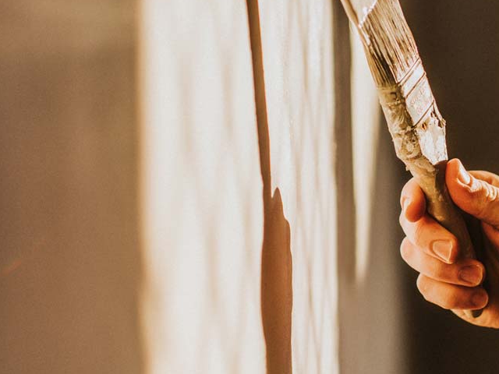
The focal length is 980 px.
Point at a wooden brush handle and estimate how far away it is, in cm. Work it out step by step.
Location: (449, 213)
Endpoints: (423, 164), (482, 312)
Size in pixels = sqrt((482 - 423)**2 + (312 - 164)**2) = 159 px
Physical size ~ 10.3 cm
Distance = focal length * physical size / size in pixels = 980 * 10.3 / 159 = 63.5 cm
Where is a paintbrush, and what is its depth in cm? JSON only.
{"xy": [404, 89], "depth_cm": 50.9}
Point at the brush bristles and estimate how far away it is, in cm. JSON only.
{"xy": [388, 38], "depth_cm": 50.5}
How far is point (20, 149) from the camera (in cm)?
34.5
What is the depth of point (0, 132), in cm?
33.6
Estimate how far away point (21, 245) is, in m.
0.347
